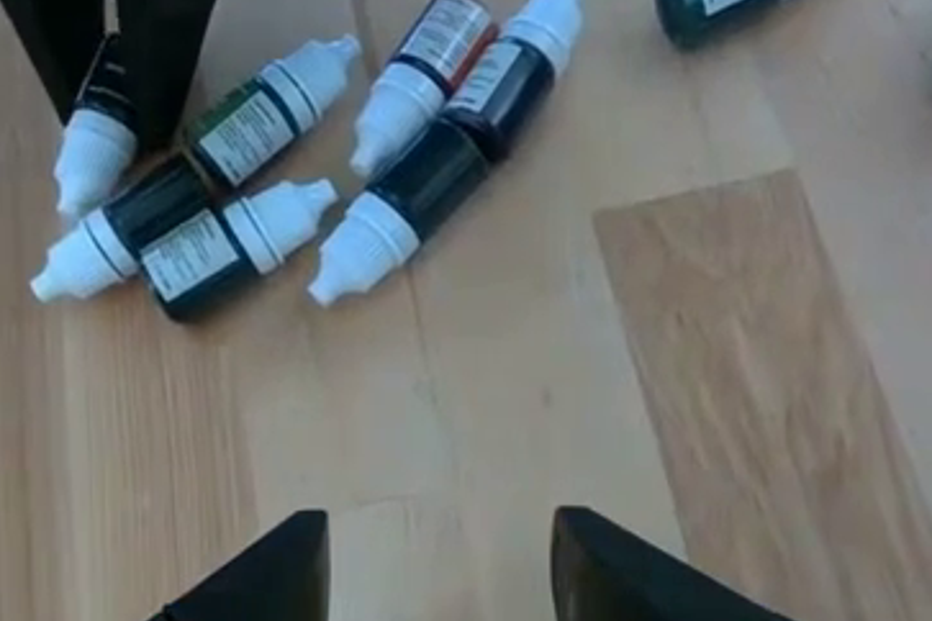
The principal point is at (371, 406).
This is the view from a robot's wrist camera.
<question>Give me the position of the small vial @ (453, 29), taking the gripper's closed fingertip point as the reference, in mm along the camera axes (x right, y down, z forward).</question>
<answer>(9, -107, 83)</answer>
